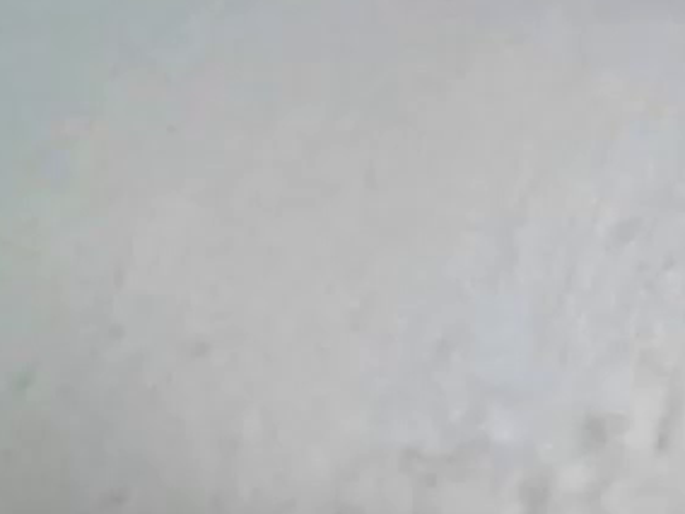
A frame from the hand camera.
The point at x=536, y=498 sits 23.4 centimetres from the camera.
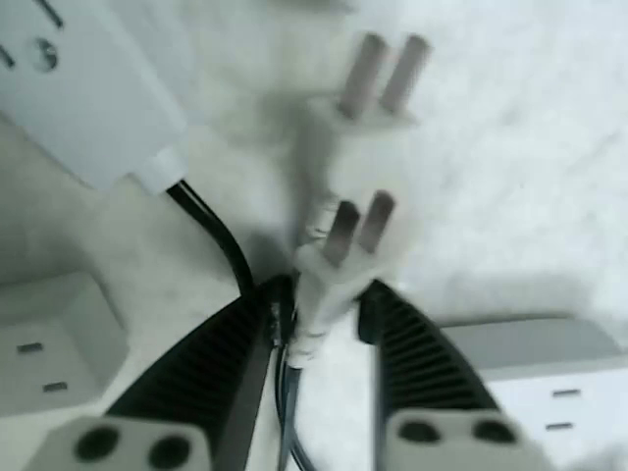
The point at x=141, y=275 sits 11.9 centimetres from the camera.
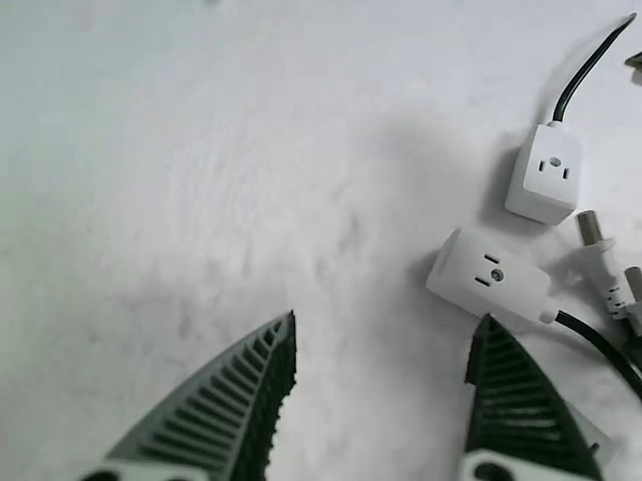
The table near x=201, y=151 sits 25.0 centimetres from the camera.
